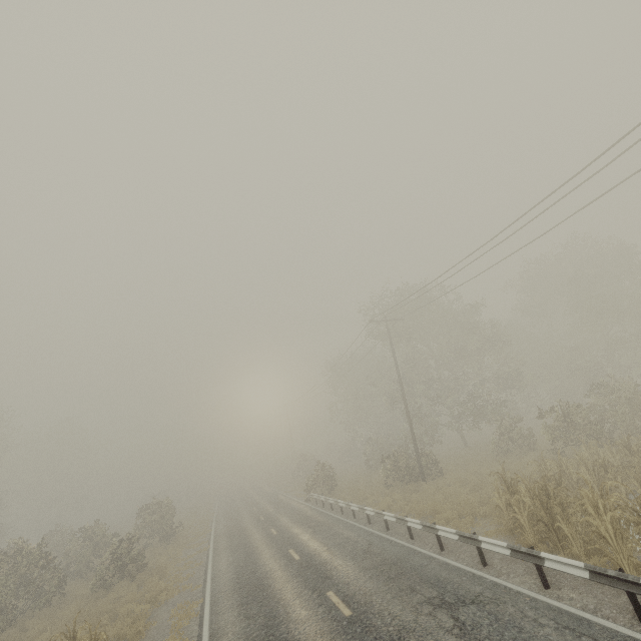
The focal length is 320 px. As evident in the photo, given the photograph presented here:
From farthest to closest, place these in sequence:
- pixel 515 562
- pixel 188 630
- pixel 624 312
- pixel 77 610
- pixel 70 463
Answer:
pixel 70 463, pixel 624 312, pixel 77 610, pixel 188 630, pixel 515 562

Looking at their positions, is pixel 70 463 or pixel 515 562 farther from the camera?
pixel 70 463

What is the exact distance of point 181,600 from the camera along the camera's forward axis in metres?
13.3

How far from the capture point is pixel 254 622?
936cm

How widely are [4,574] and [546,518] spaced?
2376 centimetres

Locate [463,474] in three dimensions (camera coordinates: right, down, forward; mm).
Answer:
(9254, 9969, 20781)

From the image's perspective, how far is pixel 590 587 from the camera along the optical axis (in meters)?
7.32

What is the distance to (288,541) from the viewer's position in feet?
53.6

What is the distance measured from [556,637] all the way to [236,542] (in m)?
18.0

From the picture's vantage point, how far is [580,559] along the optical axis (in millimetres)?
8148

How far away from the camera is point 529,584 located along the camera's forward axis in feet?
26.1

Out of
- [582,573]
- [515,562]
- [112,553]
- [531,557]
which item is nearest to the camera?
[582,573]

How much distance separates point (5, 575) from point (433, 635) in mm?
20838

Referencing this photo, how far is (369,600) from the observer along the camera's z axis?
28.7 feet

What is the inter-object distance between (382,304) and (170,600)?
27.5 metres

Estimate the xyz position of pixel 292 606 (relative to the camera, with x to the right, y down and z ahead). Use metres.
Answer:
(-0.82, 8.56, 9.59)

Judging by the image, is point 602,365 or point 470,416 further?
point 602,365

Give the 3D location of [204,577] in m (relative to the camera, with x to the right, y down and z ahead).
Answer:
(-5.45, 12.11, 15.11)

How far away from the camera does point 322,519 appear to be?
19.3m

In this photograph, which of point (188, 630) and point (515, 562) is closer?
point (515, 562)

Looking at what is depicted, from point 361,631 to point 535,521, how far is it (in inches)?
240

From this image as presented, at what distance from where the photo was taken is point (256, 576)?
1285 centimetres
